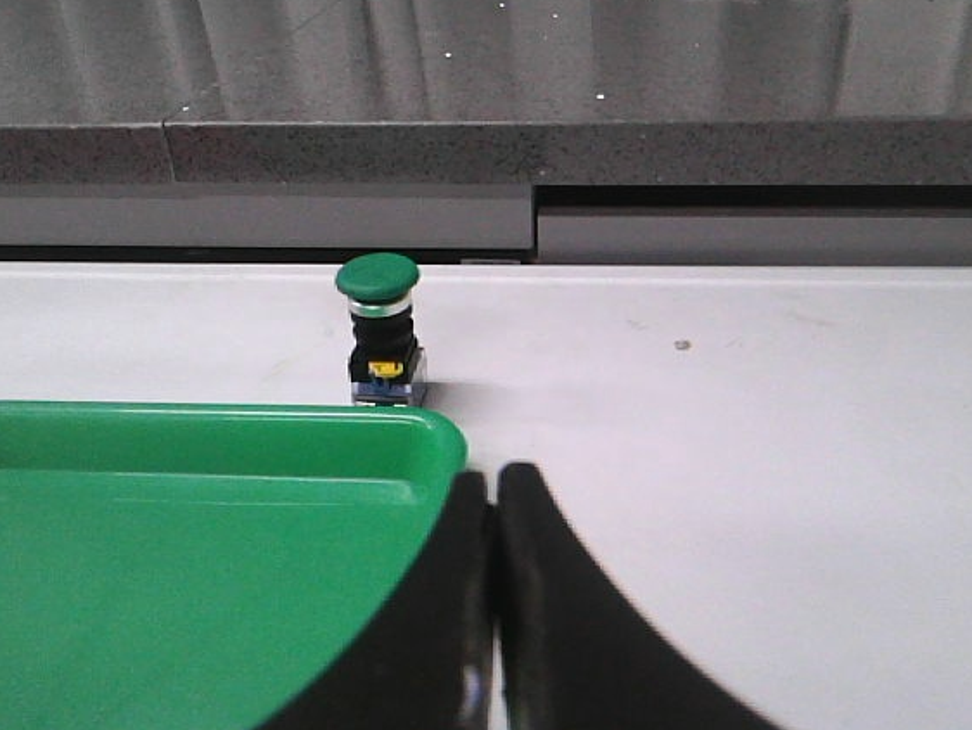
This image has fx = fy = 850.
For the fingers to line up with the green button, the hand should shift 5.5 cm to the left.
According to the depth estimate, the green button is 38.3 cm from the camera.
